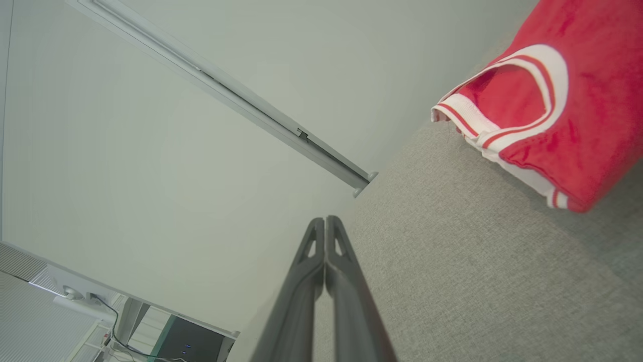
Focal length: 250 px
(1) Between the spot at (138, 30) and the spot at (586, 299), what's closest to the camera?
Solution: The spot at (586, 299) sits closer.
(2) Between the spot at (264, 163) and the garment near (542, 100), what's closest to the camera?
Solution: The garment near (542, 100) sits closer.
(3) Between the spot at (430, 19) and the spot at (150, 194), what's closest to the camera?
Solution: The spot at (430, 19) sits closer.
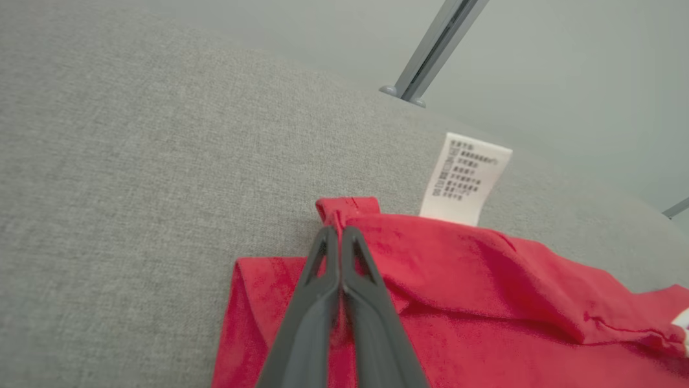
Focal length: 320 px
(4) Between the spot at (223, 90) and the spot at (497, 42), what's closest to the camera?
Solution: The spot at (223, 90) sits closer.
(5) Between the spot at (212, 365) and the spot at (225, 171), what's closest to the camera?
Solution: The spot at (212, 365) sits closer.
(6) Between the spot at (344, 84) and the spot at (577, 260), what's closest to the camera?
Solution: The spot at (577, 260) sits closer.
